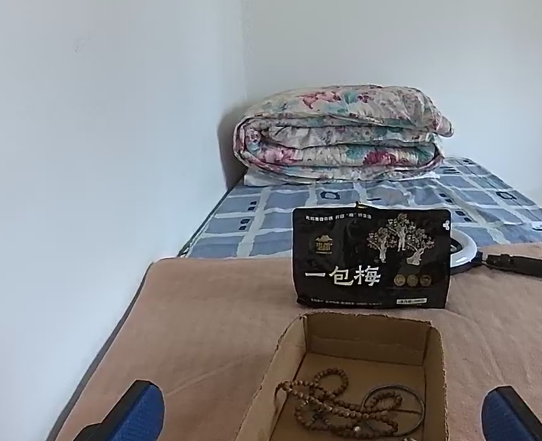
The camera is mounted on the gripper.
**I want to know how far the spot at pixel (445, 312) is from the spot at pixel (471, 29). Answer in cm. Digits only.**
156.5

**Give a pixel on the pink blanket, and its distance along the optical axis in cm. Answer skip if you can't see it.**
(538, 382), 35.4cm

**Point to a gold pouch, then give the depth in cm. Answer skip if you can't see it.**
skip

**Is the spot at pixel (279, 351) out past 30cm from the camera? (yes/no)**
Yes

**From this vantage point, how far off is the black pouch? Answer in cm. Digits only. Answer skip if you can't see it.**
55.4

